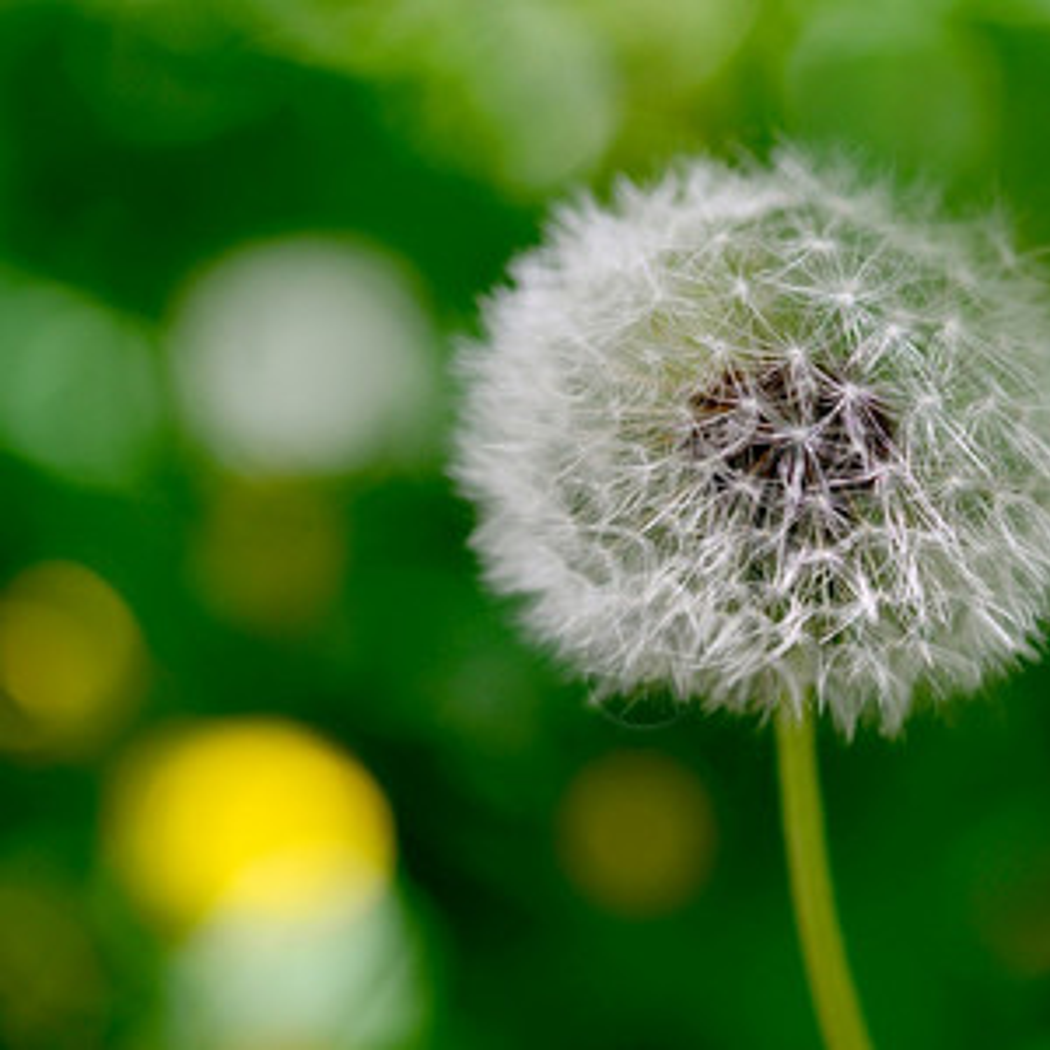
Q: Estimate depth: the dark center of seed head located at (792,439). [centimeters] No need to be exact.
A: 16 cm
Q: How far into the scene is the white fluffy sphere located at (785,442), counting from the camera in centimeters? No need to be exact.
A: 16 cm
